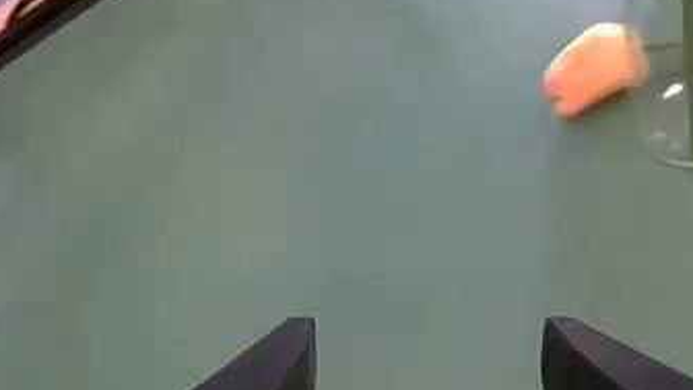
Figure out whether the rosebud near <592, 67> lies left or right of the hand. right
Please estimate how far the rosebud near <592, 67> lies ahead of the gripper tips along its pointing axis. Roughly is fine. 208 millimeters
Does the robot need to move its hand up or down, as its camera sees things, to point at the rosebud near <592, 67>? up
